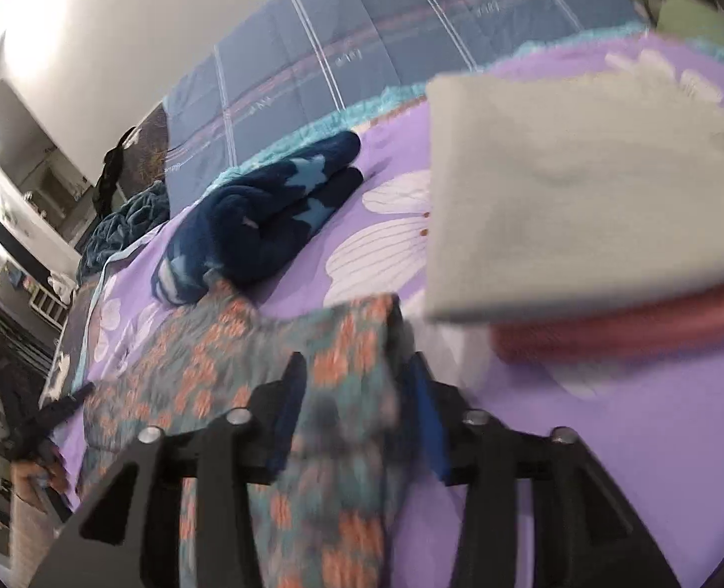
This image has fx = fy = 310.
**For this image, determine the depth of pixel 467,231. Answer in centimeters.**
Somewhere near 10.2 cm.

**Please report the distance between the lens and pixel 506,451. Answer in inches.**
About 2.5 in.

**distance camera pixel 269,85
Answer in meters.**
Approximately 0.617 m.

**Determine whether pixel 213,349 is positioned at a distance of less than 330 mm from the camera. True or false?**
true

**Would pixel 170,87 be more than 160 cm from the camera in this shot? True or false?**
false

